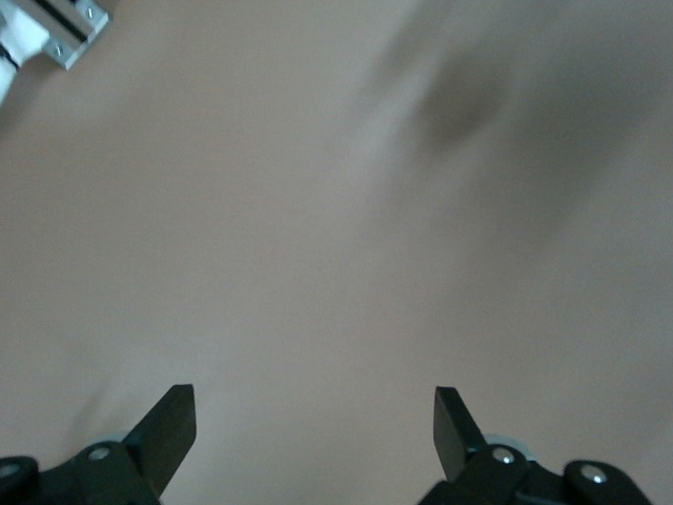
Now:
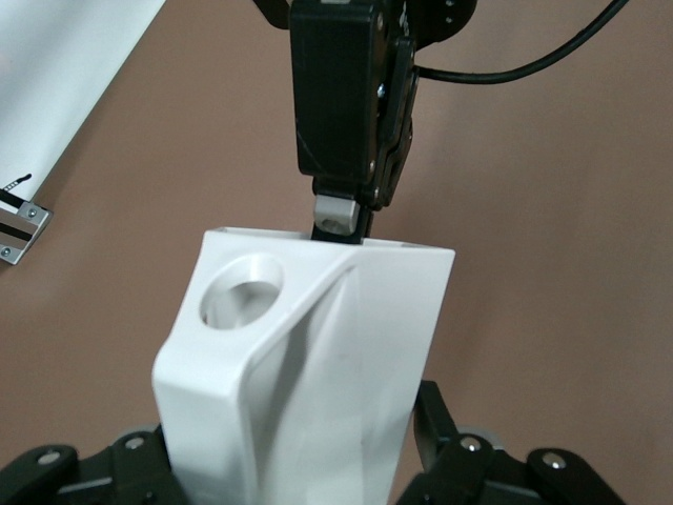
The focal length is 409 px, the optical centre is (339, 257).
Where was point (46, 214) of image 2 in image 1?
[105, 17]
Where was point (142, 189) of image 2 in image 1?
[215, 15]
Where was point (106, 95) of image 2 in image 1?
out of view
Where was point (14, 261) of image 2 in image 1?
[65, 63]
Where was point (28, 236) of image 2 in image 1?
[83, 37]
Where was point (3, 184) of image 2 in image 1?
out of view
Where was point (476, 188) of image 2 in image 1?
[588, 104]
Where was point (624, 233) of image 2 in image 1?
out of view
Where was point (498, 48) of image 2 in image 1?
out of view
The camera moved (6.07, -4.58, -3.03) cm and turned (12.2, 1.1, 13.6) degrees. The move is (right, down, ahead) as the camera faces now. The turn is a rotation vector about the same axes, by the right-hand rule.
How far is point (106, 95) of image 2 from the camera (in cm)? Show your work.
Match in image 1: out of view, so can't triangulate
Depth: about 58.5 cm
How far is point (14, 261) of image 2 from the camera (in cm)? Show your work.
Match in image 1: (65, 63)
Lens distortion: small
Corrected for the turn = (65, 63) rotated by (-12.2, -1.1, -13.6) degrees = (43, 224)
Parallax in y = 224 - 261 = -37 px
Pixels from centre = 224 - 257 = -33 px
Depth = (focal length * move down - pixels from centre * move ahead) / parallax = (409 * (-4.58) - (-33) * (-3.03)) / (-37) = (-1873.22 - 99.99) / (-37) = -1973.21 / (-37) = 53.3 cm
